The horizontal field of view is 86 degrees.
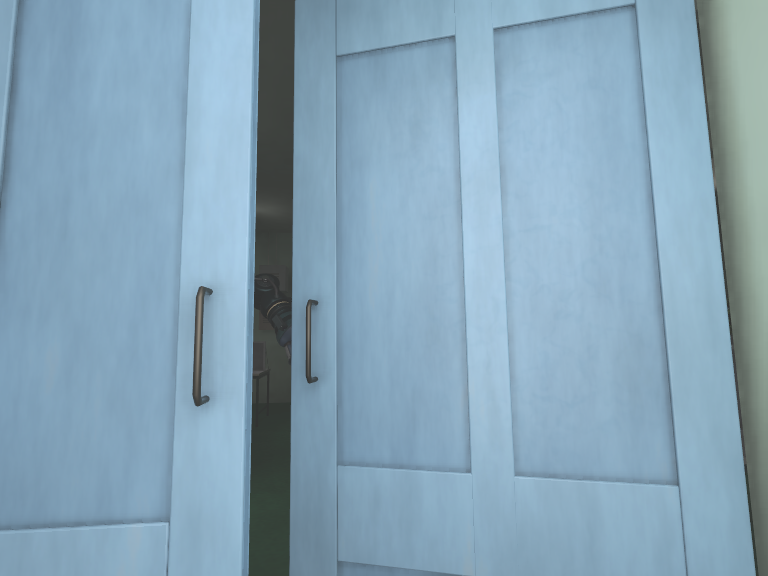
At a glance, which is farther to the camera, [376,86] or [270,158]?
[270,158]

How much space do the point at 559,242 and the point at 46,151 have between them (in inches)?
30.41

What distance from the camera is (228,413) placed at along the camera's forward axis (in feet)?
1.755

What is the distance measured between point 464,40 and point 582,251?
441mm

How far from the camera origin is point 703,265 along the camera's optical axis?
0.631 m

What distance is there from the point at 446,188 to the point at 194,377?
510 millimetres

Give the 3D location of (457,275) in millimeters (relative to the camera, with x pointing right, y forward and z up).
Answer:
(129, 722, 22)

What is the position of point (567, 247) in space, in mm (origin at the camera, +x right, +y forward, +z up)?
(306, 686, 68)

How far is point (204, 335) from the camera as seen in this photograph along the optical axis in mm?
543

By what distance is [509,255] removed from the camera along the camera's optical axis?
706mm

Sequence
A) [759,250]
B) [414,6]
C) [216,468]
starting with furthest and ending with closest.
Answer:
[414,6] → [759,250] → [216,468]

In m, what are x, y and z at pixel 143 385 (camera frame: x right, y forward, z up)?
(-0.314, 0.537, -0.127)

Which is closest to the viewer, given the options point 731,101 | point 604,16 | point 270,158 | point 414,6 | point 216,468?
point 216,468

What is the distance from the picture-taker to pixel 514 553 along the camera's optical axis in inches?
25.54

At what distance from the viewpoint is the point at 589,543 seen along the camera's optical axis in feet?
2.057

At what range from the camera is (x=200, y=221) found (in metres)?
0.559

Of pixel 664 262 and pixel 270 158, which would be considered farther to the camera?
pixel 270 158

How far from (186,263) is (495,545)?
0.636 metres

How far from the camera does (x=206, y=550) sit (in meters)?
0.514

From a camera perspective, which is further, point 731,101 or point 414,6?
point 414,6

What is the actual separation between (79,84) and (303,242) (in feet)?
1.303

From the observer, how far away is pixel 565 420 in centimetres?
65.9

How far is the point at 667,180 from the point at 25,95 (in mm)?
953
